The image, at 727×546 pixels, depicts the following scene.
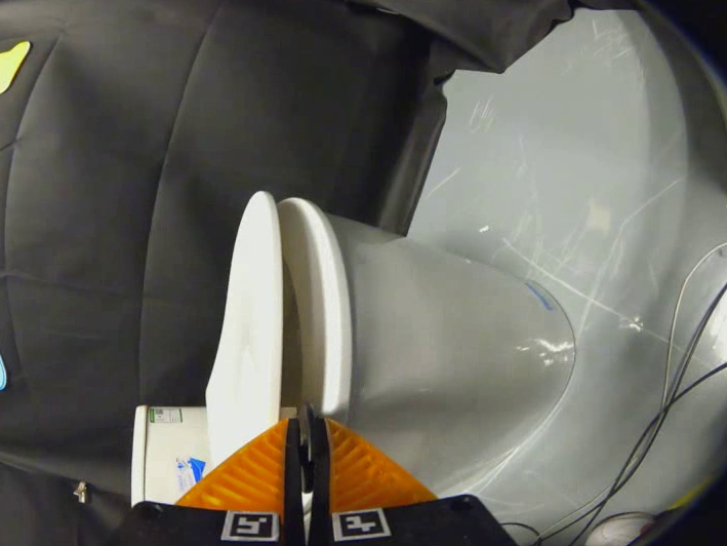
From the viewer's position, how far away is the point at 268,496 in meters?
0.073

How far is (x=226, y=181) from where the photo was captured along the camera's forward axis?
2.033 ft

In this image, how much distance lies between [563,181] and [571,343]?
0.278 meters

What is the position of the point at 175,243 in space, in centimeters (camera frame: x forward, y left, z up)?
(61.7, 38.5, 7.4)

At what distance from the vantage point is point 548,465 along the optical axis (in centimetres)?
35.7

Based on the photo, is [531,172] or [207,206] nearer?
[531,172]

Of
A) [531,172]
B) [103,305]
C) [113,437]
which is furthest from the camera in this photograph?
[113,437]

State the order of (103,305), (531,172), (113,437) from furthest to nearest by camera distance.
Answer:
(113,437) → (103,305) → (531,172)

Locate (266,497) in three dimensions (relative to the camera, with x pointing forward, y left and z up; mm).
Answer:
(72, 25, -73)

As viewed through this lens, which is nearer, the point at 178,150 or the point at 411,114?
the point at 178,150

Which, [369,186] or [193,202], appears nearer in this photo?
[193,202]

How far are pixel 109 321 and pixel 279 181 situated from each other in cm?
53.4

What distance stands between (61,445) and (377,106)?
58.24 inches

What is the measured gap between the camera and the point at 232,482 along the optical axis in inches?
3.04

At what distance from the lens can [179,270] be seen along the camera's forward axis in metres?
0.639

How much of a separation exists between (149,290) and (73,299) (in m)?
0.194

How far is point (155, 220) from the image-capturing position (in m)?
0.579

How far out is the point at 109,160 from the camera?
48.6cm

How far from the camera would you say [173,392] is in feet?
2.392

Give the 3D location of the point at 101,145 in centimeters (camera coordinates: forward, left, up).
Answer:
(46.5, 49.8, 30.3)

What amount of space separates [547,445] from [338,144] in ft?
2.502

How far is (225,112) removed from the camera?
56.2 cm

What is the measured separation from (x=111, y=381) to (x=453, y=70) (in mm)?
1291
